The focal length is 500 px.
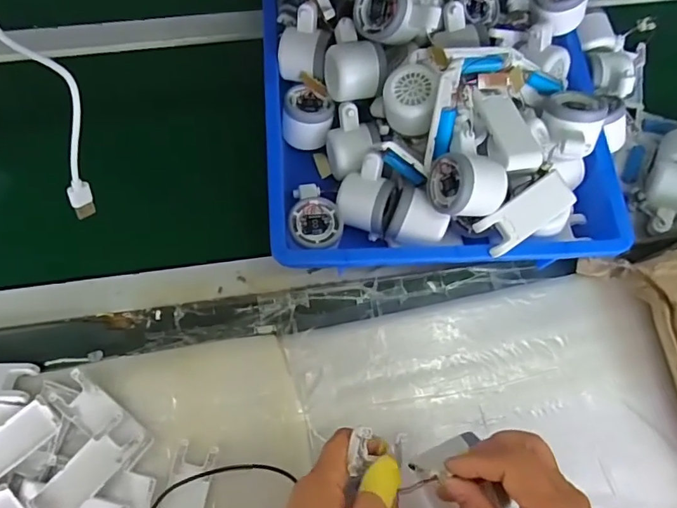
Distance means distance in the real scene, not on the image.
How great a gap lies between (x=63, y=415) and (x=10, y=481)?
71mm

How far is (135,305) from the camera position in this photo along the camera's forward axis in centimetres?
52.7

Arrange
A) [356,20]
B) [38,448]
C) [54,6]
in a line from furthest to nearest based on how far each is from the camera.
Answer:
[54,6], [356,20], [38,448]

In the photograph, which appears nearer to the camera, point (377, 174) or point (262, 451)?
point (262, 451)

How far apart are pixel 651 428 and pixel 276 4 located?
60.5 cm

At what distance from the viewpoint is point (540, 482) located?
301mm

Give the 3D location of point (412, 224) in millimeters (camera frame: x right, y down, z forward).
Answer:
(73, -30, 510)

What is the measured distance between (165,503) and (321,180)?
37.1 cm

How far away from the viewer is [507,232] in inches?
19.63

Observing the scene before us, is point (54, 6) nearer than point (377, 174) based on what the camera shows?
No

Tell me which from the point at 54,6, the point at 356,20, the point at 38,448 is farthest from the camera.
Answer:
the point at 54,6

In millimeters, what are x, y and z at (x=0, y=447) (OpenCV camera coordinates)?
(-312, 178, 441)

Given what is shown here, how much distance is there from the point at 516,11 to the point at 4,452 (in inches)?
28.09

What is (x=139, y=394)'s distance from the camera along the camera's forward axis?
1.569ft

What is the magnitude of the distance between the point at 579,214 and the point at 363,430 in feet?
1.266

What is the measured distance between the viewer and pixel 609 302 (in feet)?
1.835

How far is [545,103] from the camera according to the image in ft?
1.805

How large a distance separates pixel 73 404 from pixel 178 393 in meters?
0.100

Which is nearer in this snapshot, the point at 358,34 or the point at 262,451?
the point at 262,451

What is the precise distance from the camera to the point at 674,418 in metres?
0.526

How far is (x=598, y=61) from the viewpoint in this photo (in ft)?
2.062

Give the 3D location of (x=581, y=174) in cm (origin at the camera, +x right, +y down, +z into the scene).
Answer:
(26.6, -8.8, 57.3)

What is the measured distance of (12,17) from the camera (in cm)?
73.0
